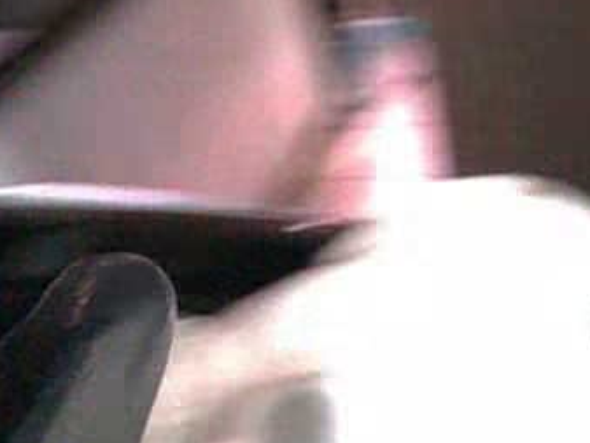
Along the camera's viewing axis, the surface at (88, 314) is 8.0 cm out.
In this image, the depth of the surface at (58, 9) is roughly 88.7 cm.
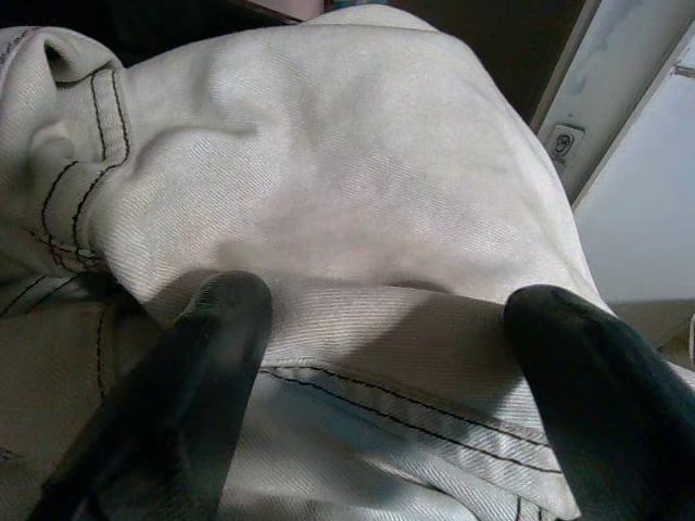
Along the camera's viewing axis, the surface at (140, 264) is 10.2 cm out.
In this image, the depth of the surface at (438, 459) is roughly 9.7 cm.
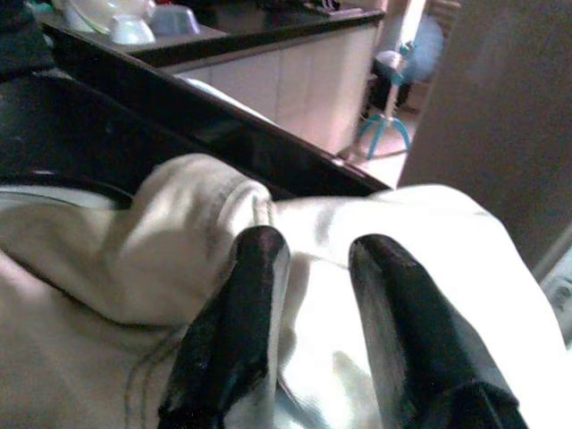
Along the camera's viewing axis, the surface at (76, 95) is 34.7 cm out.
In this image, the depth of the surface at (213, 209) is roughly 16.4 cm.
